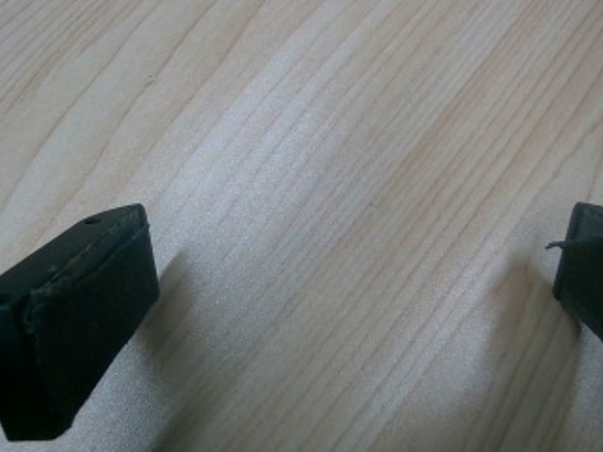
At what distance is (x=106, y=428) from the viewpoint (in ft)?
0.28

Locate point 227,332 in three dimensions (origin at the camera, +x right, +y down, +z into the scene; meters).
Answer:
(-0.017, 0.024, 0.093)

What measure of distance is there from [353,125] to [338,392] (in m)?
0.07

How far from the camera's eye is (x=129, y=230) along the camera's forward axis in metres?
0.08

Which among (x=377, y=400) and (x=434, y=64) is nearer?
(x=377, y=400)

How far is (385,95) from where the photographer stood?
0.12 meters

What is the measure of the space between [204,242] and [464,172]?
0.228 ft

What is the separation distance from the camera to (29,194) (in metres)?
0.11

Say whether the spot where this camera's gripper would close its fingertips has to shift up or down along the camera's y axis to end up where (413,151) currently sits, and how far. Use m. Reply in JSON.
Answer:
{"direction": "up", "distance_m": 0.022}

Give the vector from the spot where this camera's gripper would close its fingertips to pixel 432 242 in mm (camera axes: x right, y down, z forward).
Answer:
(16, 2, -12)

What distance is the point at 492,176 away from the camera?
10.5 cm

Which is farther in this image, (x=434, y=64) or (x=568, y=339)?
(x=434, y=64)

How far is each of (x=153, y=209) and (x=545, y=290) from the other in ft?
0.32

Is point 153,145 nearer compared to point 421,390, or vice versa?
point 421,390

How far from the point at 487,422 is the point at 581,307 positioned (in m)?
0.03

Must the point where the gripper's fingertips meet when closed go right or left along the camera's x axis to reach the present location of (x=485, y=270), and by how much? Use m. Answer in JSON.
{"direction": "right", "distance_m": 0.028}

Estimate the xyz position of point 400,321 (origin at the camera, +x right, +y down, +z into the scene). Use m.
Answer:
(0.023, 0.022, 0.092)

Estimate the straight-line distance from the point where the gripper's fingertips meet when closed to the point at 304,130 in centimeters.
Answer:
3.2

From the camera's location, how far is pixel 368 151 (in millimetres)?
110

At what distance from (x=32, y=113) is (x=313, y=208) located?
8.5 centimetres

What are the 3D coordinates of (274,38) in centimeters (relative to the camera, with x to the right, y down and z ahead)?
(-0.8, -5.8, 12.8)

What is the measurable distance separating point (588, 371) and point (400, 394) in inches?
1.67

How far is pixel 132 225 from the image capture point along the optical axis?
7.8cm

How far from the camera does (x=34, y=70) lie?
126 millimetres

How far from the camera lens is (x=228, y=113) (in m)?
0.12
